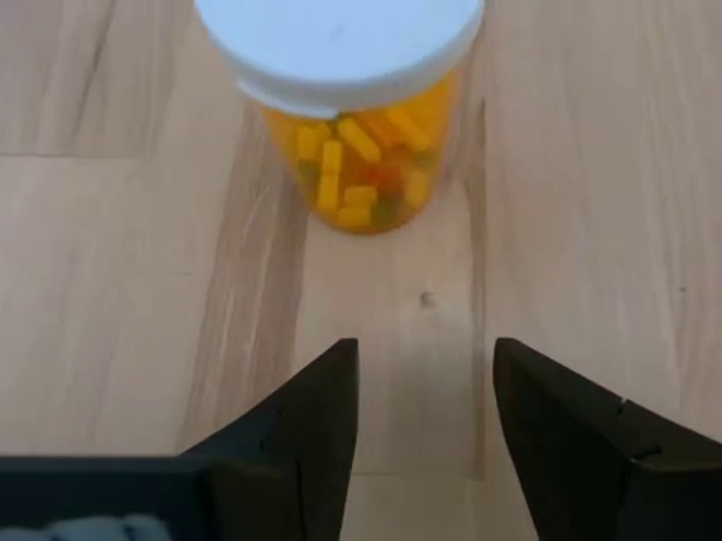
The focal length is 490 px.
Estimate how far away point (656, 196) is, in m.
0.132
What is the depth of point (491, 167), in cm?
13.6
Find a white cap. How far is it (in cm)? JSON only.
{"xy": [331, 57], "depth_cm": 7.0}
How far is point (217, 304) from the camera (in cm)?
12.8
